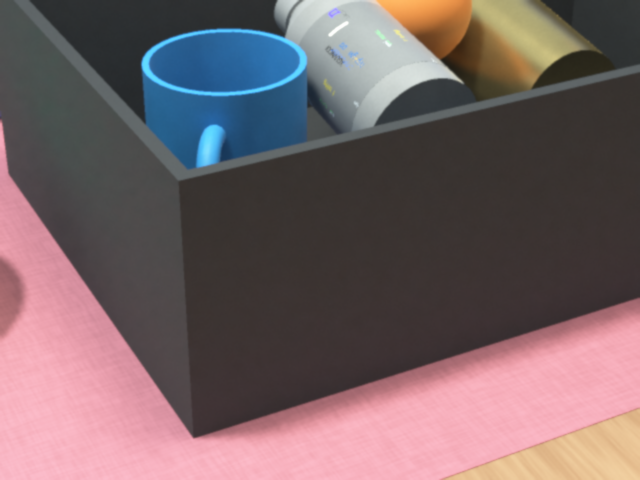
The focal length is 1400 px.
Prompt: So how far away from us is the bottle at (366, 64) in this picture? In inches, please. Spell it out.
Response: Twenty-five inches.

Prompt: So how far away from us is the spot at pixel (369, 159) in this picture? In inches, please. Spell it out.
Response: Twenty-two inches.

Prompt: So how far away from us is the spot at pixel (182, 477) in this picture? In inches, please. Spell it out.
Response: Twenty-two inches.

